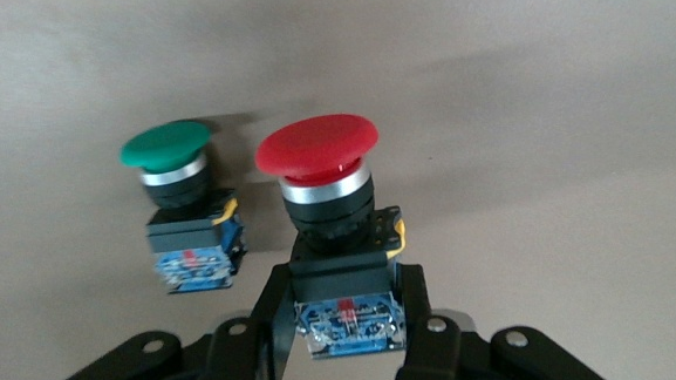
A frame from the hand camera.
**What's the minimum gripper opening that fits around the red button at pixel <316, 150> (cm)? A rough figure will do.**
4 cm

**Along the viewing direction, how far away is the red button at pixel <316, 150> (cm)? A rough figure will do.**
14 cm

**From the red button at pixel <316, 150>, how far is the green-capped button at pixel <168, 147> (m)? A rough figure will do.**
0.10 m

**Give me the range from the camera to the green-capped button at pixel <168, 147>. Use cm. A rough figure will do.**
20 cm

